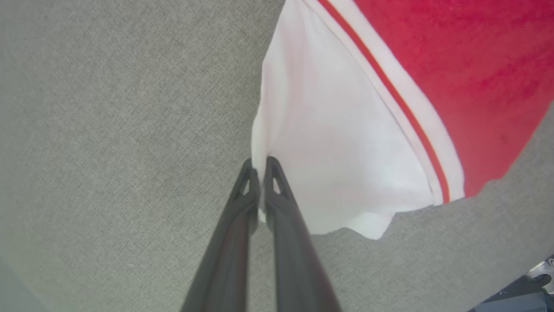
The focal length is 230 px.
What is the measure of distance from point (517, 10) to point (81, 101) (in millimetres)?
294

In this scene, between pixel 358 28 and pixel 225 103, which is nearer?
pixel 358 28

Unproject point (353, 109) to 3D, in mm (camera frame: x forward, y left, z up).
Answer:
(138, -47, 28)

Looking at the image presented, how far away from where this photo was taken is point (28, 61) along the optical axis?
0.584 feet

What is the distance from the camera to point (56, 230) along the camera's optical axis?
0.207 meters

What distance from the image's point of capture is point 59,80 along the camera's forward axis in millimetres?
173

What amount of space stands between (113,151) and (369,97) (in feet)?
0.624

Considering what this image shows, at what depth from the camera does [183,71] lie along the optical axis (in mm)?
150

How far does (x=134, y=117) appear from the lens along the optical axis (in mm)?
163

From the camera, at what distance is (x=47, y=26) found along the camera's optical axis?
6.62 inches

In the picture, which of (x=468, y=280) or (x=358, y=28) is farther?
(x=468, y=280)

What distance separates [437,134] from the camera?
135 mm

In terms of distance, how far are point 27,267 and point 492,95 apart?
45.2 centimetres

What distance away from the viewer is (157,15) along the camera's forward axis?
0.478ft

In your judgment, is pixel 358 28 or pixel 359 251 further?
pixel 359 251

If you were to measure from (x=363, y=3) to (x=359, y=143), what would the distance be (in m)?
0.079

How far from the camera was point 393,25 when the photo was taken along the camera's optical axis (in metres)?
0.123

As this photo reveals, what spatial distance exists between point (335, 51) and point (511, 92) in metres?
0.105

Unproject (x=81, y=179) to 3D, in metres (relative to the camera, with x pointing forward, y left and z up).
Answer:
(0.185, 0.166, -0.020)

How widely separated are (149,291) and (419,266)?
0.222 meters

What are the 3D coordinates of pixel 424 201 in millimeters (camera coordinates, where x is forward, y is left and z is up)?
(145, -94, -29)
